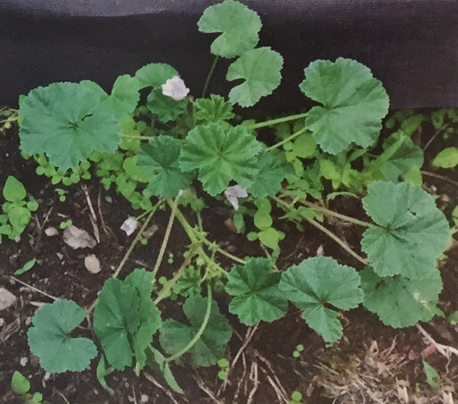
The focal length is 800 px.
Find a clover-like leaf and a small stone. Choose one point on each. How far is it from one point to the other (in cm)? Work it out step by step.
Clover-like leaf: pixel (66, 124), depth ≈ 42.6 cm
Small stone: pixel (78, 238), depth ≈ 50.3 cm
Offset across the image ≈ 6.5 cm
Depth offset = 50.3 − 42.6 = 7.7 cm
Total distance = √(offset across the image² + depth offset²) = √(6.5² + 7.7²) = 10.1 cm
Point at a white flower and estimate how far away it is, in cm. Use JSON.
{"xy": [175, 88], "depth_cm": 45.3}
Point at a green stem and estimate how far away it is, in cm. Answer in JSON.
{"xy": [129, 250], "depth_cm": 48.5}
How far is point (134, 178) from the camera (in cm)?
48.3
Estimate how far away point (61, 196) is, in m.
0.50
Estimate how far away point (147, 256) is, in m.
0.50
